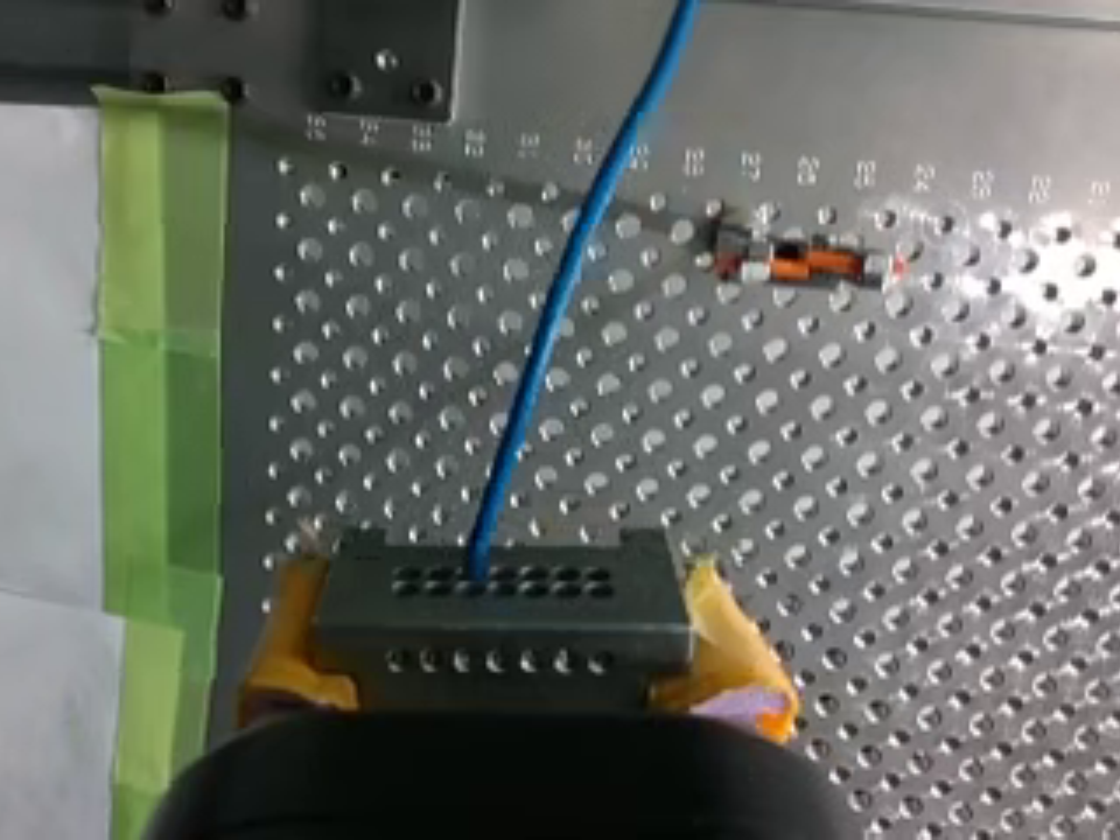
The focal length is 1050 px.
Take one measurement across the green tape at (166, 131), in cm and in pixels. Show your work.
Real span ≈ 4.9 cm
Edges: (103, 465), (218, 465)
Apparent span = 218 - 103 = 115 px
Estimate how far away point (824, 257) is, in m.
0.231
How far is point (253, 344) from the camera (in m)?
0.418
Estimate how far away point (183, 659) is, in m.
0.455
